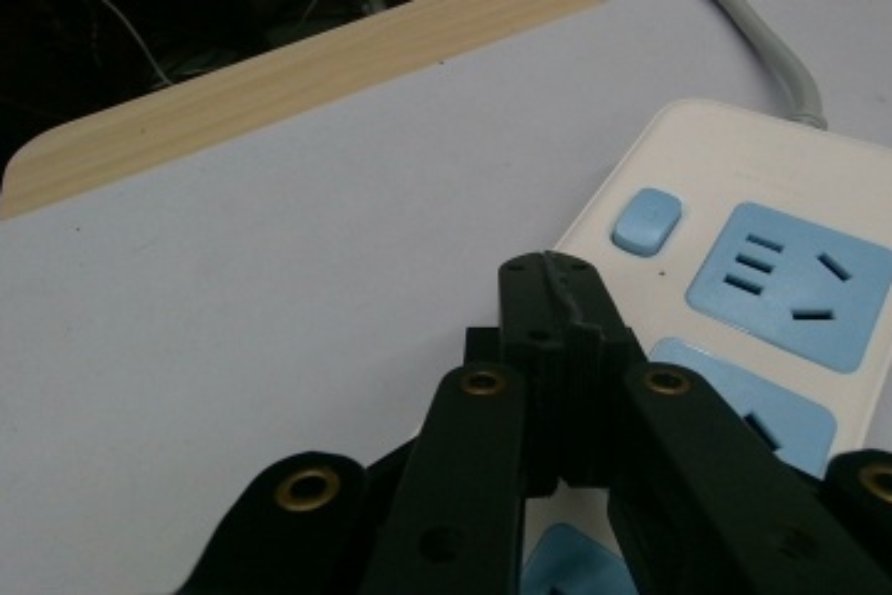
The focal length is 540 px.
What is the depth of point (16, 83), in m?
1.162
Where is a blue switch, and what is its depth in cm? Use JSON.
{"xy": [647, 221], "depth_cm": 12.3}
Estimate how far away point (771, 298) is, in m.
0.110
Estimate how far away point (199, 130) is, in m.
0.252
